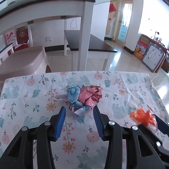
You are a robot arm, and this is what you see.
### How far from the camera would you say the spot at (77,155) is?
9 cm.

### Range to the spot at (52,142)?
10 cm.

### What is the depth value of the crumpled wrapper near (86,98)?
13 cm.

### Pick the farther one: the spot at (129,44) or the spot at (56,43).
The spot at (129,44).

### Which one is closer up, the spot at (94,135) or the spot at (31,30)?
The spot at (94,135).

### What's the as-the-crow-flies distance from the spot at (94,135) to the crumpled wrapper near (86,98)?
7 cm.

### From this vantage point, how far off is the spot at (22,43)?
92 cm.

